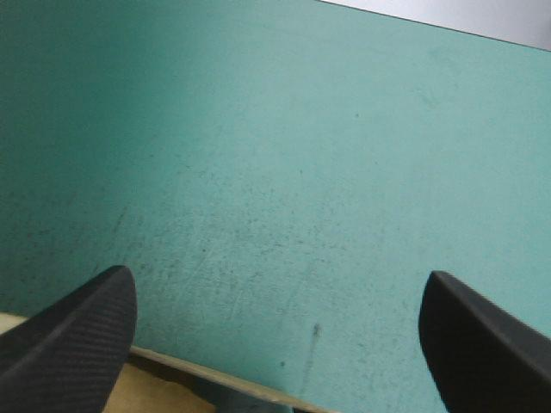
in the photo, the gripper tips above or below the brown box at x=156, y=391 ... above
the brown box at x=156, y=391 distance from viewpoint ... 33 centimeters
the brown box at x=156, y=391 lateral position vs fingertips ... left: 9 centimeters
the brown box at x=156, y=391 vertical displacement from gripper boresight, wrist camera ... down: 19 centimeters
